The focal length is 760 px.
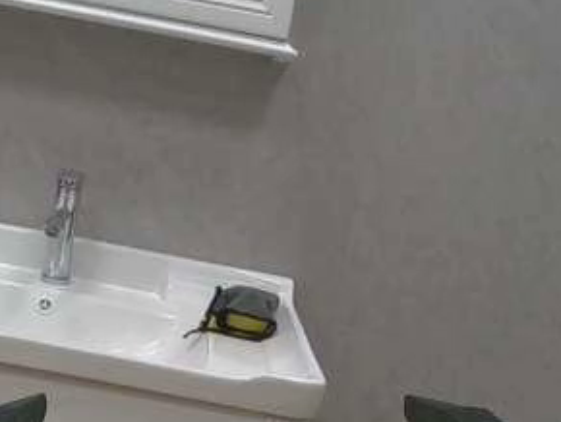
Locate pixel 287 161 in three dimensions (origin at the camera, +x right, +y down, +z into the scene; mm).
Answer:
(9, -85, 1327)

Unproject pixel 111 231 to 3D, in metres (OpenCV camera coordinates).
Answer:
(-0.300, 0.036, 1.313)

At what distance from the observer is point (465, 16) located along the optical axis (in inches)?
52.16

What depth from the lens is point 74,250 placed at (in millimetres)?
1284

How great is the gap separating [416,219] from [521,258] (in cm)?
19.8

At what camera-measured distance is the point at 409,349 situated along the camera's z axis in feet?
4.549

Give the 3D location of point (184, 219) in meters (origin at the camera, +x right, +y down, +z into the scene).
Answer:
(-0.170, 0.015, 1.322)

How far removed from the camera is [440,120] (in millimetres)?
1342

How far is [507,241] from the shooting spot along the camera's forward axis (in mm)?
1377

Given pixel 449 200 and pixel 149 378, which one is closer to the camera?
pixel 149 378

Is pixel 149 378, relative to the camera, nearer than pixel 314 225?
Yes

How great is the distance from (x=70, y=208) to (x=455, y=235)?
668mm

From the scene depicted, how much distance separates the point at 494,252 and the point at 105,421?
2.579 ft

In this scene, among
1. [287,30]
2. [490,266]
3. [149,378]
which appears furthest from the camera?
[490,266]

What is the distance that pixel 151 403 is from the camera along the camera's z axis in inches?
34.63

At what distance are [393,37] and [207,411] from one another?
2.419ft

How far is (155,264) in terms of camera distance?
1302 millimetres

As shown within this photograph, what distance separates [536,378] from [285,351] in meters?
0.580

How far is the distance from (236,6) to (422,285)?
58.4cm

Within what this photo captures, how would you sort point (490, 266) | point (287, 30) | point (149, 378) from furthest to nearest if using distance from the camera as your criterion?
point (490, 266), point (287, 30), point (149, 378)

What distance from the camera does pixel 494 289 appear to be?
138.5 cm

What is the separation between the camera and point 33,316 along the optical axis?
118.4 centimetres
